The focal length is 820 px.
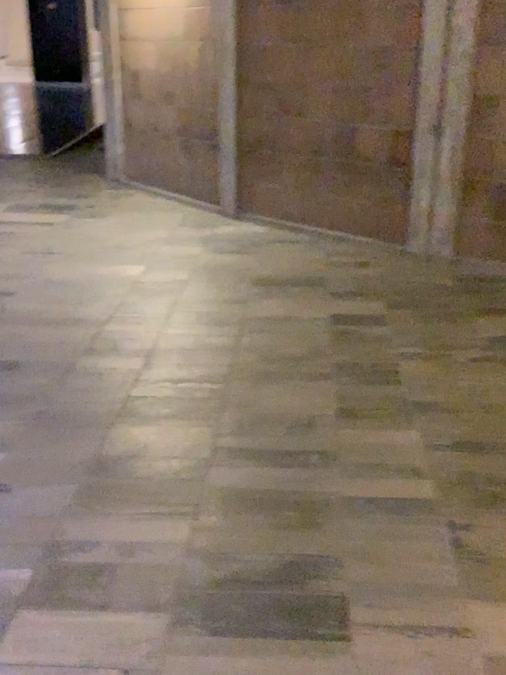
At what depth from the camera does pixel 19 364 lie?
12.1 ft

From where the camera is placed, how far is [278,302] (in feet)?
14.8

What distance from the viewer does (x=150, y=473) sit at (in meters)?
2.76

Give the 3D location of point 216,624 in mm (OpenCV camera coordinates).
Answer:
(-90, 713, 2034)

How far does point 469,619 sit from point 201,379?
1744 mm

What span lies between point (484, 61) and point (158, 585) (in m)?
3.93

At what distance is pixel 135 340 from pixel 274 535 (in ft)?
5.65

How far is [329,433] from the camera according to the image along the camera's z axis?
304 cm

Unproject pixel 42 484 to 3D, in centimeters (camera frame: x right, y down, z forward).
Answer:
(-68, 48, 268)

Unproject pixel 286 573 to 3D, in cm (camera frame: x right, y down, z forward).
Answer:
(9, 65, 224)

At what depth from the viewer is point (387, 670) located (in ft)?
6.14

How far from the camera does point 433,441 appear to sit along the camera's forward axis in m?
2.98

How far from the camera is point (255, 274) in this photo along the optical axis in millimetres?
4915

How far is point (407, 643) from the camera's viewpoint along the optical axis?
1953 mm

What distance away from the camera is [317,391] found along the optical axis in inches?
134

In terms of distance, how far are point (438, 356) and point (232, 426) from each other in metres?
1.17
